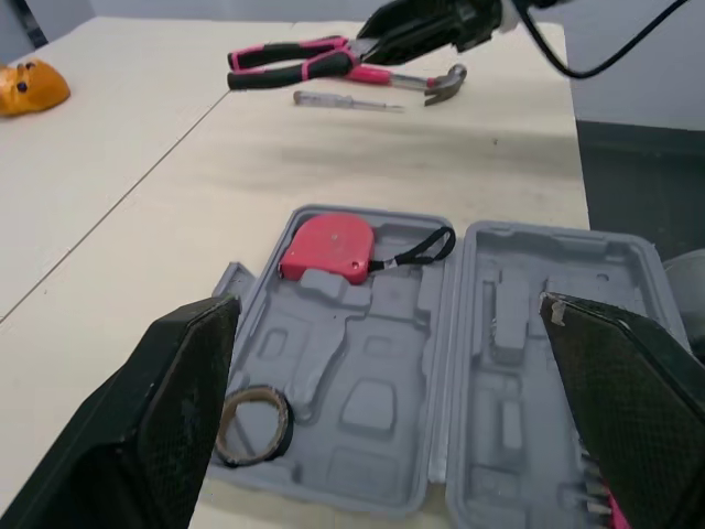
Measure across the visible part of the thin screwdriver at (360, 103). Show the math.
Physical size ≈ 12.3 cm
Edges: (293, 97), (403, 107)
Size in pixels = √((403 - 293)² + (107 - 97)²) = 110 px
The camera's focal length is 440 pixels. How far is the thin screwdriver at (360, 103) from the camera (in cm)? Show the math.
Depth = focal length · physical size / size in pixels = 440 · 12.3 / 110 = 49.2 cm
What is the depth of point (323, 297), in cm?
27.6
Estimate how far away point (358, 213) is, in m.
0.329
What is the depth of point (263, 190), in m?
0.384
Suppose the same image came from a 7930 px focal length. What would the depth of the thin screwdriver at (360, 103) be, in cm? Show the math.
Depth = focal length · physical size / size in pixels = 7930 · 12.3 / 110 = 886.7 cm
